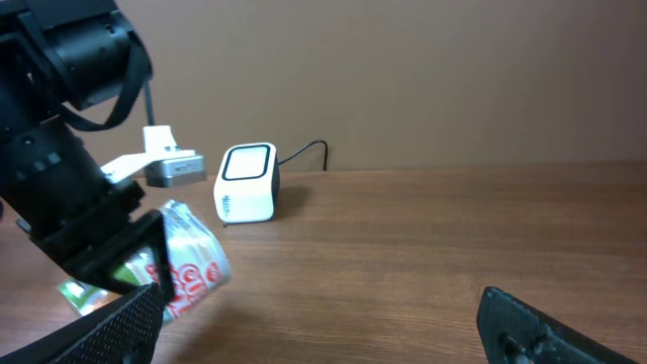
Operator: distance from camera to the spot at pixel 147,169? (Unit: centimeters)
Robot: 27
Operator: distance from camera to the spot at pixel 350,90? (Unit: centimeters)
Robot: 57
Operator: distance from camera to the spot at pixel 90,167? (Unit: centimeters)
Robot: 22
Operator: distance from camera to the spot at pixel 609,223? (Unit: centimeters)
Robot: 40
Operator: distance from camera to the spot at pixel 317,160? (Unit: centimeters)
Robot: 64
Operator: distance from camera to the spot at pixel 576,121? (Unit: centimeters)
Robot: 52
